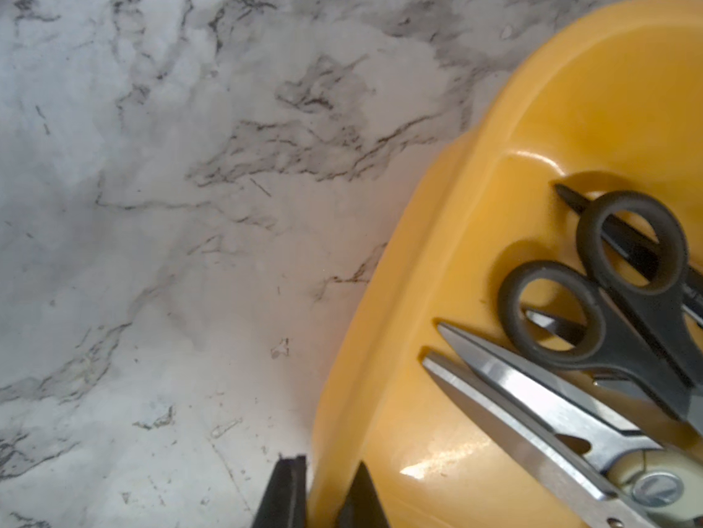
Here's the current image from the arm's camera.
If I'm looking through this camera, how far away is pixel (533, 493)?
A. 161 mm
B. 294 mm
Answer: A. 161 mm
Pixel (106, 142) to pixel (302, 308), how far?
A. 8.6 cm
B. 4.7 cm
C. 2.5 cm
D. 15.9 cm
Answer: A. 8.6 cm
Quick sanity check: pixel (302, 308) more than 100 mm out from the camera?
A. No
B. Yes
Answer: B. Yes
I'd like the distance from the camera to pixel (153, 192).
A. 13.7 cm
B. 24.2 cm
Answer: A. 13.7 cm
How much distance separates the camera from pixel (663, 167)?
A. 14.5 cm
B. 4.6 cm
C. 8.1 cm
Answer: A. 14.5 cm
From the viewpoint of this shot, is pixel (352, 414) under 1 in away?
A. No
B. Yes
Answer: A. No
